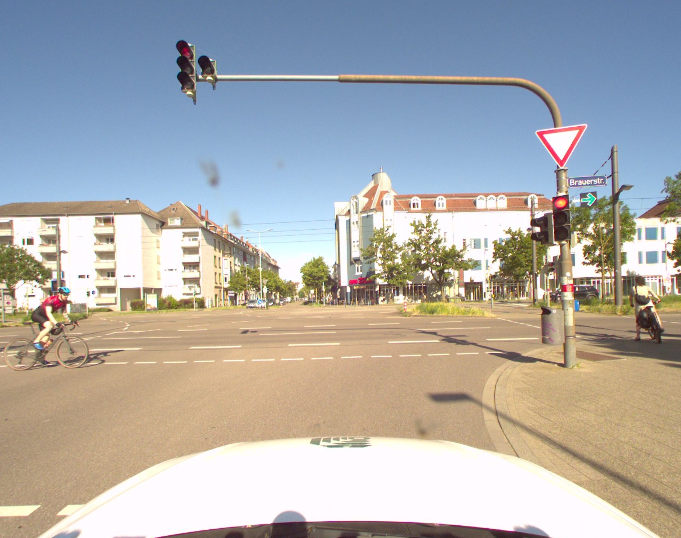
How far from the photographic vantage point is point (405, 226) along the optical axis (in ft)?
184

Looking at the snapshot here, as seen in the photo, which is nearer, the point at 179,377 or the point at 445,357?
the point at 179,377

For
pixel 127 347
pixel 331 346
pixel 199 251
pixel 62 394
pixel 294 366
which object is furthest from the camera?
pixel 199 251

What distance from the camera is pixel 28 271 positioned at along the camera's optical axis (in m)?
42.6

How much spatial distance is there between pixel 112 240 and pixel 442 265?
52784 mm

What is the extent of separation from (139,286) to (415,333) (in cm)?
5407

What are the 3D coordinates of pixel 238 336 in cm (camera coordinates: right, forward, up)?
(-373, 1325, -248)

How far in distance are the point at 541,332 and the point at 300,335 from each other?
27.5ft

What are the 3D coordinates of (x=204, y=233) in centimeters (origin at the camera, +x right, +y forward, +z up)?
(-2421, 6545, 616)

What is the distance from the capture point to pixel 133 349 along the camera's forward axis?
1087cm

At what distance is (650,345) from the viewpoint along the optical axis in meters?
8.87

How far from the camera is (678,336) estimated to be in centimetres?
1056

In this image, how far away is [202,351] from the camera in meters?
10.0

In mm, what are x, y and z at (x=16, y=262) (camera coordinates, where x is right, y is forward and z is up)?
(-40329, 45235, 794)

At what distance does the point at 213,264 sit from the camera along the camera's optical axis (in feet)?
227

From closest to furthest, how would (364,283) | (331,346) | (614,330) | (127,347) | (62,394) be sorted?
1. (62,394)
2. (331,346)
3. (127,347)
4. (614,330)
5. (364,283)

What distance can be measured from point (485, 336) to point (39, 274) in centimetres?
5403

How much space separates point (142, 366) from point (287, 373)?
3587 millimetres

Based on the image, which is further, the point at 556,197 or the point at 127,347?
the point at 127,347

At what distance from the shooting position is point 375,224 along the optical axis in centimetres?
5508

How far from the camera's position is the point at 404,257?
46.0 meters

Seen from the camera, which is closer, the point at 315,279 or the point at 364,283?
the point at 364,283

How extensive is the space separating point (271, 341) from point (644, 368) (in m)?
9.29
